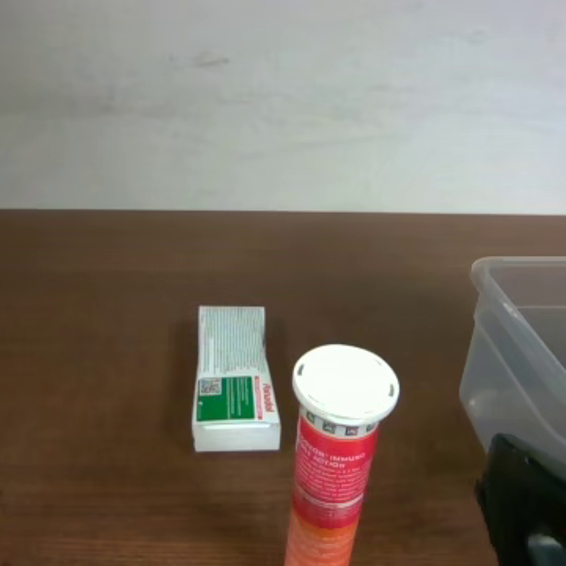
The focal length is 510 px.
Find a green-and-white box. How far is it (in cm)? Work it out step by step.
Position in the image: (236, 422)
Endpoints: (197, 378), (269, 378)
Size in the image = 269 - 197 = 72 px
Actual size ≈ 4.5 cm
Depth = focal length · actual size / size in the image = 510 · 4.5 / 72 = 31.9 cm
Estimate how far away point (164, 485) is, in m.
0.289
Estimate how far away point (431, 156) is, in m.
0.590
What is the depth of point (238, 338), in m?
0.357
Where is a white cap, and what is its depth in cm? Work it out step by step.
Position in the image: (345, 382)
Endpoints: (293, 385), (398, 385)
Size in the image = 398 - 293 = 105 px
Actual size ≈ 3.4 cm
Depth = focal length · actual size / size in the image = 510 · 3.4 / 105 = 16.5 cm
